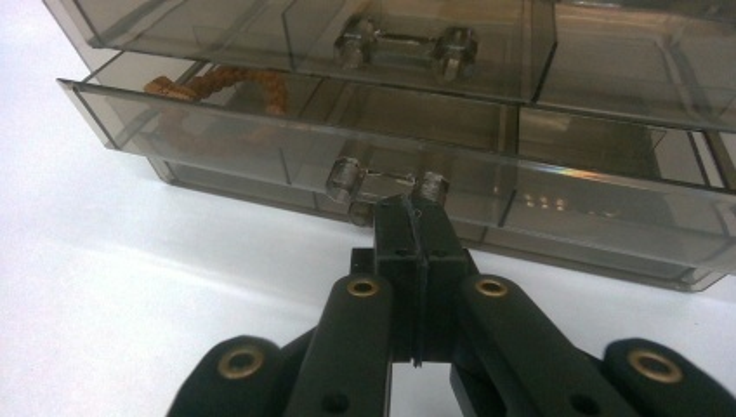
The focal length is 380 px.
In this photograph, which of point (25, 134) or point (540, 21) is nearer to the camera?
point (540, 21)

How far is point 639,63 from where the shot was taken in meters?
0.089

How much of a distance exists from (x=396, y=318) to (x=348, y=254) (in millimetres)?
82

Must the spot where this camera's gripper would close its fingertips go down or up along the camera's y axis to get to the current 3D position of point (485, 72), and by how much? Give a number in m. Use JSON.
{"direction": "up", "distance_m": 0.042}

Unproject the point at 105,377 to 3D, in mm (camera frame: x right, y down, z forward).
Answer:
(-92, 59, 131)

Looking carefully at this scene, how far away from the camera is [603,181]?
0.106 m

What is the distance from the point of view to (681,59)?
8.6 cm

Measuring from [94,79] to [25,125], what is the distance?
0.125m

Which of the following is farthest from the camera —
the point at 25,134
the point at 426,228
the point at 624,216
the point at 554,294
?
the point at 25,134

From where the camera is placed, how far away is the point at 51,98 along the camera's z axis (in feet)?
0.762

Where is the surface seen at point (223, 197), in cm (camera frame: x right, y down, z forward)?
(-6.8, -0.5, 17.9)

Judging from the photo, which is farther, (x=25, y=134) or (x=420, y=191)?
(x=25, y=134)

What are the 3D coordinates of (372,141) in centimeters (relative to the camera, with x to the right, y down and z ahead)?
(0.1, -1.7, 9.8)

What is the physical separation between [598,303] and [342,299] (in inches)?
4.70

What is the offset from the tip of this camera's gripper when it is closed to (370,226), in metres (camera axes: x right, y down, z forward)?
(-0.007, 0.001, 0.051)

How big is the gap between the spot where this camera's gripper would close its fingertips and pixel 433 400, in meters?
0.059

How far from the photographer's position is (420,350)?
0.261 feet

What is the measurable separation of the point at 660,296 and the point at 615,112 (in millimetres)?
87

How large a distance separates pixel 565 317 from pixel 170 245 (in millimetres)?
162

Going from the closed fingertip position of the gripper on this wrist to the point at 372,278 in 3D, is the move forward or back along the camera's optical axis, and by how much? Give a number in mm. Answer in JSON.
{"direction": "back", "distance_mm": 39}

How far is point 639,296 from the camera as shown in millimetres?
143

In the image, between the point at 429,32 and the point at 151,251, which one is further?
the point at 151,251

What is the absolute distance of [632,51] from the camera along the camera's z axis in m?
0.087

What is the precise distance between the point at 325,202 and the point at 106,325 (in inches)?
3.77

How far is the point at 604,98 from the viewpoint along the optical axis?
3.81 inches

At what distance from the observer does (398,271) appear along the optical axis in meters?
0.076

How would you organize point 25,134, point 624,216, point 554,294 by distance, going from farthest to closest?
point 25,134, point 554,294, point 624,216
